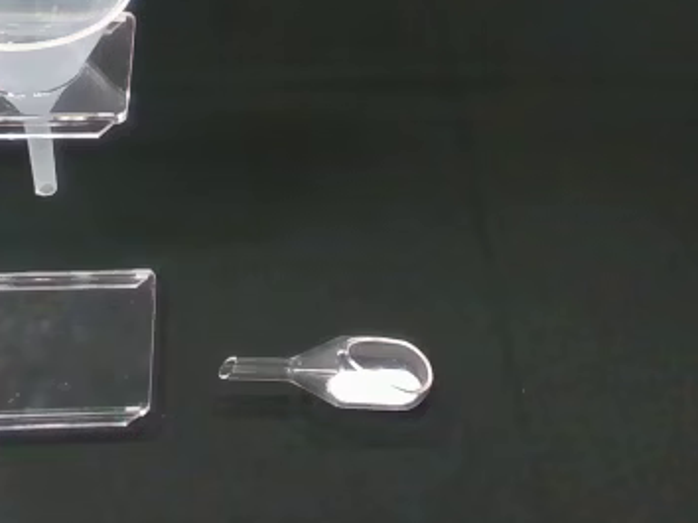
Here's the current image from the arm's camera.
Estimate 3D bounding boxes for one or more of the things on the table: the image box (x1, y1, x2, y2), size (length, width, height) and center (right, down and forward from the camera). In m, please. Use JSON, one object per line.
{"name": "clear plastic scoop", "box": [219, 336, 434, 411], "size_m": [0.107, 0.028, 0.017], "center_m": [-0.012, 0.056, 0.620]}

